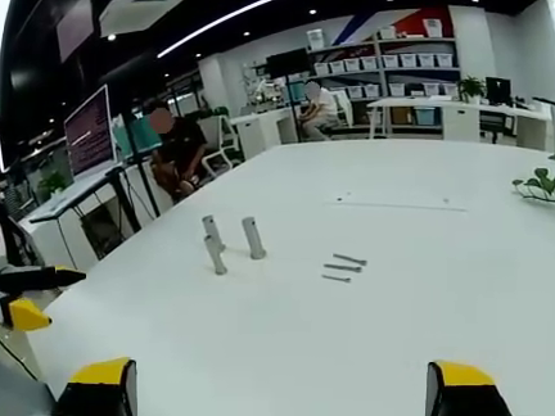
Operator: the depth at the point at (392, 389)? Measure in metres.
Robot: 0.180 m from the camera.
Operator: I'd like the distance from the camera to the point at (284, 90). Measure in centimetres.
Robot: It's roughly 415.1 cm from the lens.
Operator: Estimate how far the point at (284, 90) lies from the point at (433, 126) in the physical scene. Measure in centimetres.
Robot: Straight line: 261.6 cm.
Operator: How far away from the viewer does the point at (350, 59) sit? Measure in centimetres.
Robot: Estimated at 458.3 cm.
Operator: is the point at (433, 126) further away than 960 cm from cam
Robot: Nope
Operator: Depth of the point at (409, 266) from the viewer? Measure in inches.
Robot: I'd say 12.7 in.
